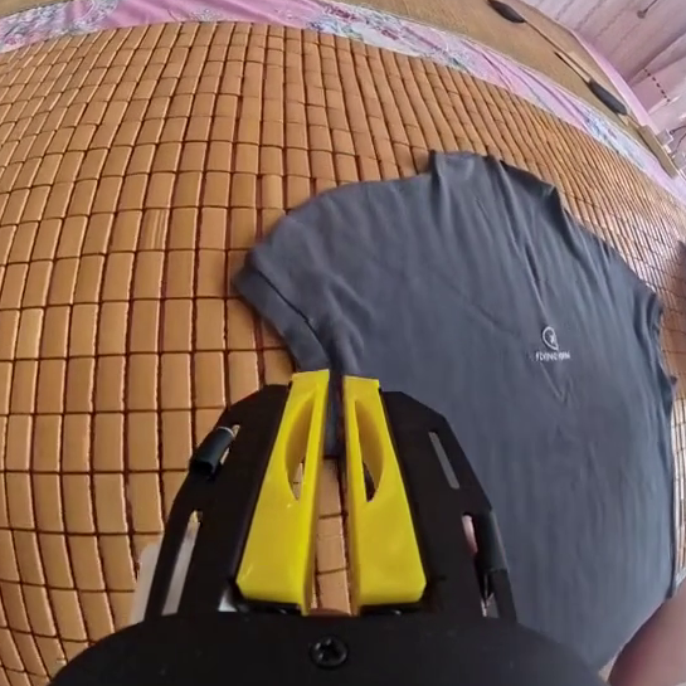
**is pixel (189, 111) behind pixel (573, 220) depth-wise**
No

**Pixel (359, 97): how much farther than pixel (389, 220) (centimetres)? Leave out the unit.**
8.2

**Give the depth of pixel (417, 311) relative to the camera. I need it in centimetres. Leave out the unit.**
40.4

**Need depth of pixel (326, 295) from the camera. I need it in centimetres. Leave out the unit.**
36.3

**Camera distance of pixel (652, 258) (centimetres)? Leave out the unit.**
69.3

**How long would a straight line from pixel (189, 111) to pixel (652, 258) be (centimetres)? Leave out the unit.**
105.3

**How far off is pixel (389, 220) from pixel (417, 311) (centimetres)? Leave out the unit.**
12.2

